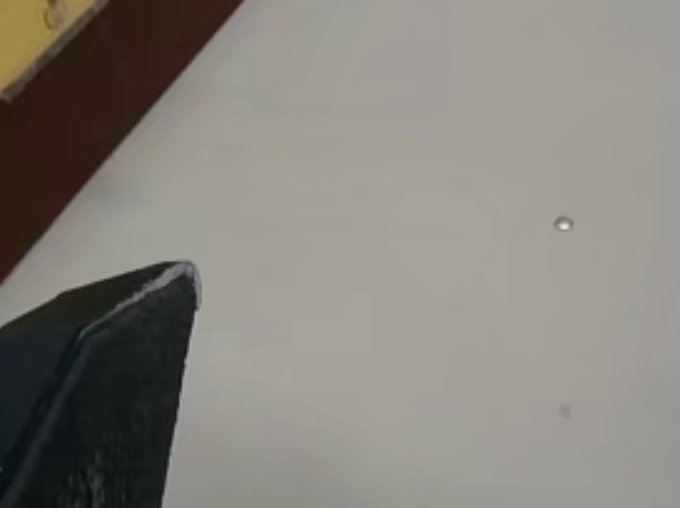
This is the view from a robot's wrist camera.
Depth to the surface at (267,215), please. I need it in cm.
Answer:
17.4 cm.
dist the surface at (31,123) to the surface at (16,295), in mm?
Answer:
approx 28 mm
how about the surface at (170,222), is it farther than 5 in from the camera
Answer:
yes
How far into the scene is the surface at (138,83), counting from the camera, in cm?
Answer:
It's roughly 18.8 cm from the lens.
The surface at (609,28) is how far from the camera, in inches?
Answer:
About 8.0 in from the camera.
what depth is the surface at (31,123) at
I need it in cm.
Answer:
16.2 cm or so.
